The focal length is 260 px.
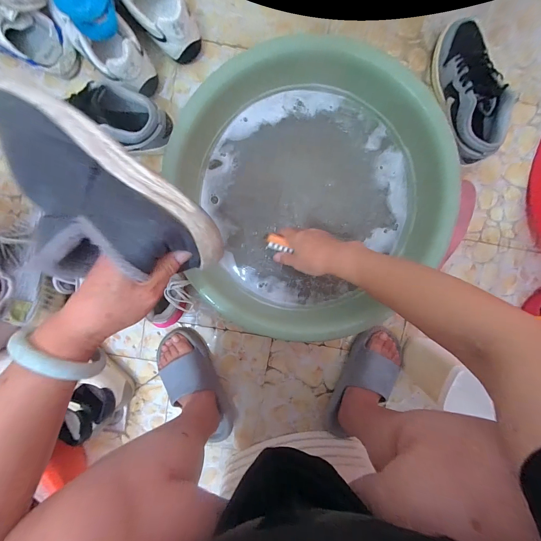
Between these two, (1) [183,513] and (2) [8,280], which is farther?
(2) [8,280]

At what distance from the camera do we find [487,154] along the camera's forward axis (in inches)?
18.50

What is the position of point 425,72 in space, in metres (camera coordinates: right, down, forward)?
(0.312, -0.399, 0.520)

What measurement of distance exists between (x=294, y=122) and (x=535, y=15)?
0.537 meters

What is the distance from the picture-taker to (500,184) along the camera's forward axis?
557 mm

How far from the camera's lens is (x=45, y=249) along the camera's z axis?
219mm

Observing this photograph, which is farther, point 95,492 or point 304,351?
point 304,351

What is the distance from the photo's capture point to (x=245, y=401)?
62.3cm

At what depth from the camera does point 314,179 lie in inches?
18.31

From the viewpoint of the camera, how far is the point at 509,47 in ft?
1.657

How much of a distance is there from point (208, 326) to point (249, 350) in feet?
0.368

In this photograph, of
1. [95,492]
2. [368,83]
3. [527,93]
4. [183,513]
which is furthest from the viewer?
[527,93]

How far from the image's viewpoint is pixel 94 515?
0.189 meters

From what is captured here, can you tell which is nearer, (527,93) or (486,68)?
(486,68)

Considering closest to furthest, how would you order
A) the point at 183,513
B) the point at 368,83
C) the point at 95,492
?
1. the point at 95,492
2. the point at 183,513
3. the point at 368,83

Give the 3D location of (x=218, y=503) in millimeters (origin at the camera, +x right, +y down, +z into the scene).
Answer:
(-52, 233, 259)

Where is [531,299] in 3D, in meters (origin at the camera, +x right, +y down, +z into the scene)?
(0.579, 0.064, 0.573)

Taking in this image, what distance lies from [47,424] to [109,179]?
0.221 m

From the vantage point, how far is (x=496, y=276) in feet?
1.896

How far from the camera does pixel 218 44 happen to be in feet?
1.705

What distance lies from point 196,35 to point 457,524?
29.54 inches

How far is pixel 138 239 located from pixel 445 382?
0.529m

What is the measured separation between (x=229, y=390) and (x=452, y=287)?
1.667ft
